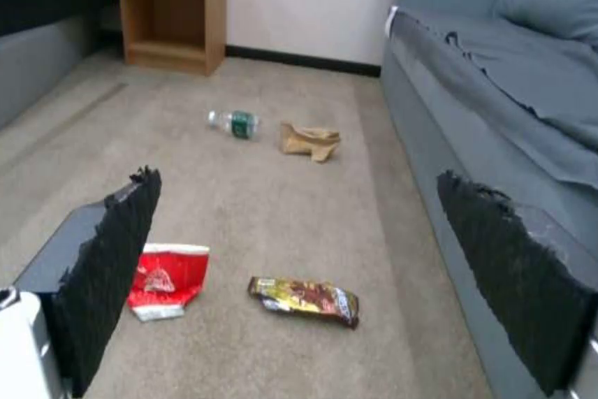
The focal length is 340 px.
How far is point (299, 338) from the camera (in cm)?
56.7
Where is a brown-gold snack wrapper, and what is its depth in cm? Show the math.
Position in the image: (291, 295)
Endpoints: (248, 285), (358, 309)
Size in pixels = √((358 − 248)² + (309 − 285)²) = 113 px
True size ≈ 20.0 cm
Depth = focal length × true size ÷ size in pixels = 340 × 20.0 ÷ 113 = 60.2 cm
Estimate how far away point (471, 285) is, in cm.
61.1
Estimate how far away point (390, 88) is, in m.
1.412
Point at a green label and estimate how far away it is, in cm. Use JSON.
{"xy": [242, 119], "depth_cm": 107.8}
